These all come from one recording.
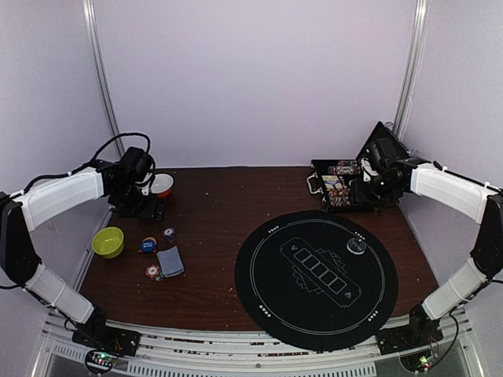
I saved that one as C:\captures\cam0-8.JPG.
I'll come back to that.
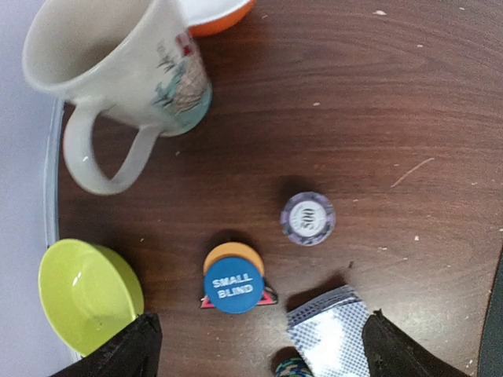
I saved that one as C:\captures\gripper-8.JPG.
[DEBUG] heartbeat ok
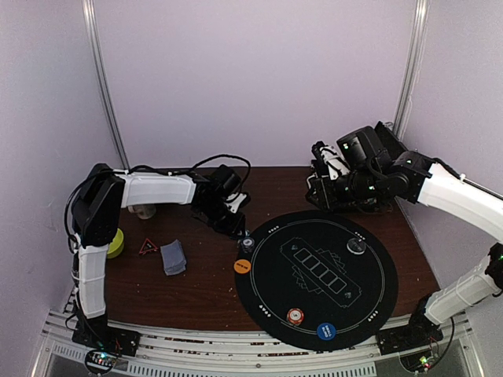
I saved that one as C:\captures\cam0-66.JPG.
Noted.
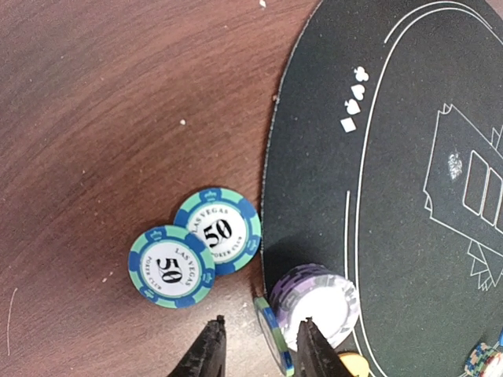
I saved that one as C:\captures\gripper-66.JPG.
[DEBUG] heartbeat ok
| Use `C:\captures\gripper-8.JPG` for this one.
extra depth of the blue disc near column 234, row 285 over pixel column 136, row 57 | 10.4 centimeters. |
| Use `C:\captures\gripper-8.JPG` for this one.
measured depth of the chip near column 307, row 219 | 19.6 centimeters. |
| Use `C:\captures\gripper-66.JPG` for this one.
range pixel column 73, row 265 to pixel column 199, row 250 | 6.5 centimeters. |
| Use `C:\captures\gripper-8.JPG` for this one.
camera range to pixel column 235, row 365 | 21.8 centimeters. |
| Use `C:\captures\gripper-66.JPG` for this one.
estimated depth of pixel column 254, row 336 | 12.7 centimeters. |
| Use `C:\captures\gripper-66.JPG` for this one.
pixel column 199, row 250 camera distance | 11.1 centimeters. |
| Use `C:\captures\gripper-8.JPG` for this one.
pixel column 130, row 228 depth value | 22.8 centimeters. |
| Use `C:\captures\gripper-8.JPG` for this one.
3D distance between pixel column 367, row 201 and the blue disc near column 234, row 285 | 13.3 centimeters. |
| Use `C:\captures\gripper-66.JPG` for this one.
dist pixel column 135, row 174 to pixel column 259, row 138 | 5.9 centimeters. |
